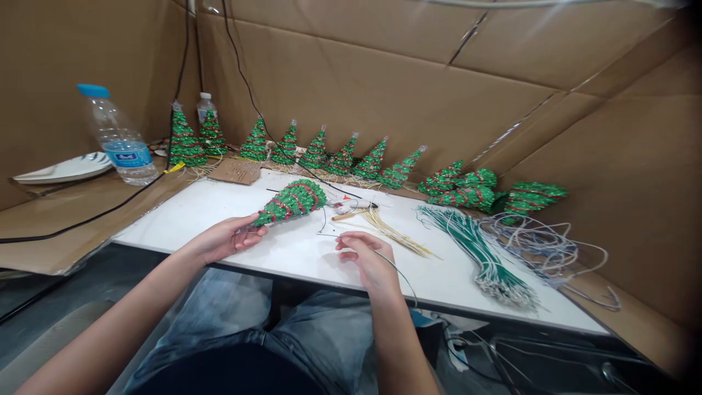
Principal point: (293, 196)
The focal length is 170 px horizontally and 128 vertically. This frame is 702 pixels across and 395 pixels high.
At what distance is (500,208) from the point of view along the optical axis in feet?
1.952

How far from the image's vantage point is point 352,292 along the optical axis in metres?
0.283

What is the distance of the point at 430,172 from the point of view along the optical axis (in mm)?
685

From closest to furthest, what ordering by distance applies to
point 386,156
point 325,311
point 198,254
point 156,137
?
point 198,254
point 325,311
point 156,137
point 386,156

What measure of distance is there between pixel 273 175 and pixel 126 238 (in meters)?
0.383

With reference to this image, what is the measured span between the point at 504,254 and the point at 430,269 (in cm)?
23.9

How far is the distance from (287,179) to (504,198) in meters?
0.740

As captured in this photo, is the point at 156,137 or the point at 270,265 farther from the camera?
the point at 156,137

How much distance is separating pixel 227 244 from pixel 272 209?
9.9 cm

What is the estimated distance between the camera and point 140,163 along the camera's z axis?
1.116 ft

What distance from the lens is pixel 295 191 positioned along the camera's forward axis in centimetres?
34.1

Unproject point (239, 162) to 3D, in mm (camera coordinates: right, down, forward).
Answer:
(-172, -145, 556)

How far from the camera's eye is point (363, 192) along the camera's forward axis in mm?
513

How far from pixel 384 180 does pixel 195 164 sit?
0.615 m

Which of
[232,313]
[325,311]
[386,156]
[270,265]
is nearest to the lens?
[270,265]

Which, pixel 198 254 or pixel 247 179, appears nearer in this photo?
pixel 198 254

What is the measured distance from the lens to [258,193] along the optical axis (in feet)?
1.446

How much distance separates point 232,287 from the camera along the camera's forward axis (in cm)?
35.2

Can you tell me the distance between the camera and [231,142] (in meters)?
0.712

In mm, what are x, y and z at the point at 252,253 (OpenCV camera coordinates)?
(-65, 122, 282)

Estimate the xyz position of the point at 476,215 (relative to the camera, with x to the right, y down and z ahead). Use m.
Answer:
(0.594, 0.079, 0.558)

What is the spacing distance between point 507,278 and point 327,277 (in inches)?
12.31
